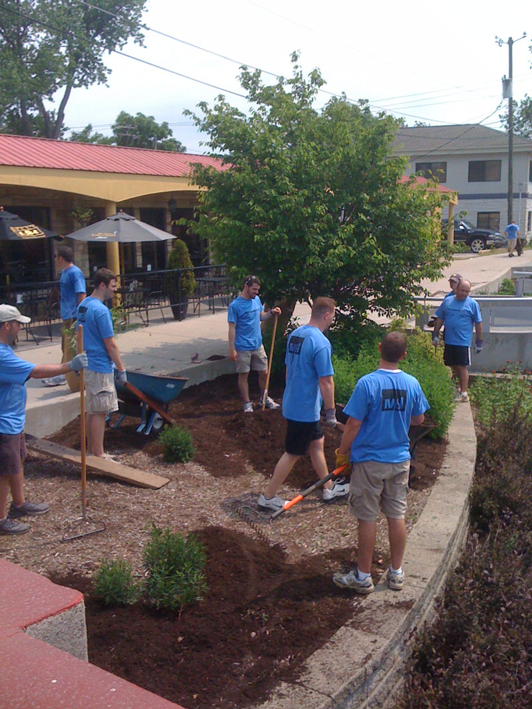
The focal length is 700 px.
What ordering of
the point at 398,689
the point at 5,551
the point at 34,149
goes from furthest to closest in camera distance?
the point at 34,149
the point at 5,551
the point at 398,689

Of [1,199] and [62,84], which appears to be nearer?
[1,199]

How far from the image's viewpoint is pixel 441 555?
467 centimetres

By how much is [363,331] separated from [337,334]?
38 centimetres

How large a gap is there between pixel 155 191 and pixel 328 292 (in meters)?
7.80

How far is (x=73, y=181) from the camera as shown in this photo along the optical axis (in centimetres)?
1402

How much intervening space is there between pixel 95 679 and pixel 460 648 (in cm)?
248

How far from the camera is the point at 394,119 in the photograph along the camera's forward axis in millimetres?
9430

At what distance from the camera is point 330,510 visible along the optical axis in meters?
5.65

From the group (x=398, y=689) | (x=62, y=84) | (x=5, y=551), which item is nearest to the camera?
(x=398, y=689)

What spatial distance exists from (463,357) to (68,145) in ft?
37.4

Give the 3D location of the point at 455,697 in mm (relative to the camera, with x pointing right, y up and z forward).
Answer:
(978, -1774, 3641)

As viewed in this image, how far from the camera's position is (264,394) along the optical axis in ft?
26.4

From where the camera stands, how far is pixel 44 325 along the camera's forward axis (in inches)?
550

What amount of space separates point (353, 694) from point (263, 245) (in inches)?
257

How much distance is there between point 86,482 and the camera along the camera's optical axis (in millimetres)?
5848

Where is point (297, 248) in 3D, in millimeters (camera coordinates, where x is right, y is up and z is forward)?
(401, 1349, 8930)

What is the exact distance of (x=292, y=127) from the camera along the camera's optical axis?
962cm

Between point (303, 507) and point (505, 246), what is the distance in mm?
38277

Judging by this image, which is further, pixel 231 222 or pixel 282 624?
pixel 231 222

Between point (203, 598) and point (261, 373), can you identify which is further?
point (261, 373)

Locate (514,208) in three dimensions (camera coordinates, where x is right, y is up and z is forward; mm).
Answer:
(16678, 9824, 47281)

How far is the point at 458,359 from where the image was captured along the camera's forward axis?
912 centimetres
